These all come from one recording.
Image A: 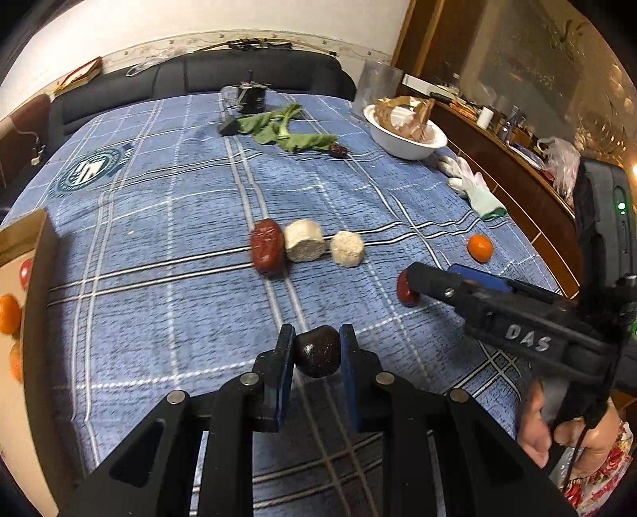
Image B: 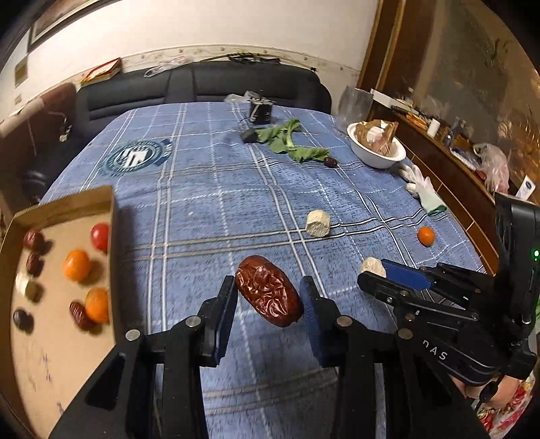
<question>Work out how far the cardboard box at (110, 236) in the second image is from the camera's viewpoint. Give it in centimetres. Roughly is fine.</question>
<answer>16</answer>
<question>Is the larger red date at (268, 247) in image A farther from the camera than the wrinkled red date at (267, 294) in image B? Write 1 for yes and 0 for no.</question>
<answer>1</answer>
